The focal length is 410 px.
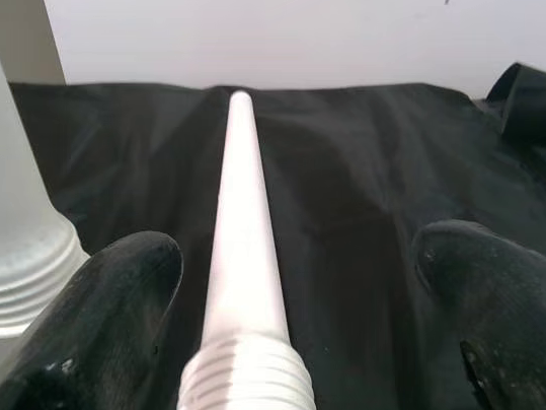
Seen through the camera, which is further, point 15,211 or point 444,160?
point 444,160

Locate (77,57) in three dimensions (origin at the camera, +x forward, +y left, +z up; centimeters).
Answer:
(41.4, 20.3, 15.3)

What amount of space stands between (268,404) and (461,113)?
35.9 cm

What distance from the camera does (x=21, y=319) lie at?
140 millimetres

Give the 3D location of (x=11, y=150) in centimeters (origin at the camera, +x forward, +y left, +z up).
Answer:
(12.9, 8.5, 1.8)

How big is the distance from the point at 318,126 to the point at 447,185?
125 mm

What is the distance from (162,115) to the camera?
37.1 centimetres

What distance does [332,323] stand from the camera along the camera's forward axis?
0.616 feet

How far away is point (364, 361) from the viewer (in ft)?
0.563

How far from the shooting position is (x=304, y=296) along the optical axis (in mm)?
202

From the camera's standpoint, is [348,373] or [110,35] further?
[110,35]

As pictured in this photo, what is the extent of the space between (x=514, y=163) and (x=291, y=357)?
28.1cm

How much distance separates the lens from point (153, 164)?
0.989 ft

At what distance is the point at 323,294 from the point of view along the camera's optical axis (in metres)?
0.203

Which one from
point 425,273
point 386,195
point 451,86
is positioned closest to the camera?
point 425,273

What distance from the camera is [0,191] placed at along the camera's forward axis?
128mm

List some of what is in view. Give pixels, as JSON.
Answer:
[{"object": "plain white loose leg", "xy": [240, 270]}]

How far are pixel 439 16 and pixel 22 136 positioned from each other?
0.348 meters
